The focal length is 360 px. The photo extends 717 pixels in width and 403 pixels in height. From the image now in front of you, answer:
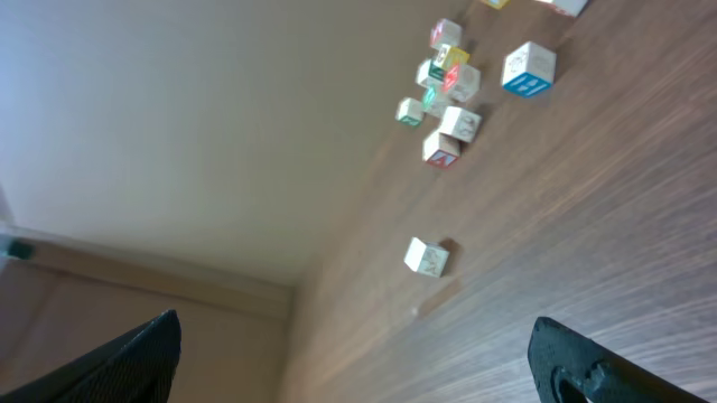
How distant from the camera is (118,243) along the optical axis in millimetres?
1012

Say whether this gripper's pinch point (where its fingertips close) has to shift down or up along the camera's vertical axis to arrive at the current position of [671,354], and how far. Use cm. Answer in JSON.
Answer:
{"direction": "down", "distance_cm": 4.0}

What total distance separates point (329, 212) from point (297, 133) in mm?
238

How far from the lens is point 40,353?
0.883 metres

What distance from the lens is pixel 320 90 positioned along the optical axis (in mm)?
629

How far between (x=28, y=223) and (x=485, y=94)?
1.163 metres

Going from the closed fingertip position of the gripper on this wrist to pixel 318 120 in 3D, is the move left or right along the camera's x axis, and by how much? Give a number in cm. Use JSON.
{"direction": "left", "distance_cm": 6.7}

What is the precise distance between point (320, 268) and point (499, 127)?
629 millimetres

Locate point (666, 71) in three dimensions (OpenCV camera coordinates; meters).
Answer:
(0.187, -0.078, 0.216)

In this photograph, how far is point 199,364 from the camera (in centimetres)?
98.1

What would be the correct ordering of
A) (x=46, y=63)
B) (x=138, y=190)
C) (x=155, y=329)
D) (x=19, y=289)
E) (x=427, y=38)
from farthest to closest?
1. (x=19, y=289)
2. (x=138, y=190)
3. (x=46, y=63)
4. (x=427, y=38)
5. (x=155, y=329)

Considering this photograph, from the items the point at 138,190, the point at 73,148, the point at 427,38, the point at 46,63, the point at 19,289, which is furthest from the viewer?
the point at 19,289

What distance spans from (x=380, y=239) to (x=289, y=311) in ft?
2.146

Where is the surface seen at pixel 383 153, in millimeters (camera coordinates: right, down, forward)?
(54, -87, 681)

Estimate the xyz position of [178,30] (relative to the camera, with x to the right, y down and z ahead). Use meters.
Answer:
(-0.272, -0.262, 0.556)

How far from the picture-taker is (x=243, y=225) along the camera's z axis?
92.5 centimetres

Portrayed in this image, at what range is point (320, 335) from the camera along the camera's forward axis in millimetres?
733

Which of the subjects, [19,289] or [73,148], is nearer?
[73,148]

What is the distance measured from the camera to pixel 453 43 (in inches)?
19.94

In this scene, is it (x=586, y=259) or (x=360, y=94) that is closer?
(x=586, y=259)

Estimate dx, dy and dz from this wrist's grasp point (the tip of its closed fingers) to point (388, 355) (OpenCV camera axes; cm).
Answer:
(4.1, 15.5, 34.8)

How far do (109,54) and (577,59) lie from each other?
66.6 centimetres

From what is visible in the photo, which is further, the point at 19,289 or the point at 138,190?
the point at 19,289

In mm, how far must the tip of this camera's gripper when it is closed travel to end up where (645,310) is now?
182

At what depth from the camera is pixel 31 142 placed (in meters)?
0.736

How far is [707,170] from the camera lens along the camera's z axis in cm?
18.2

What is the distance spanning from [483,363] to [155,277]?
3.369 ft
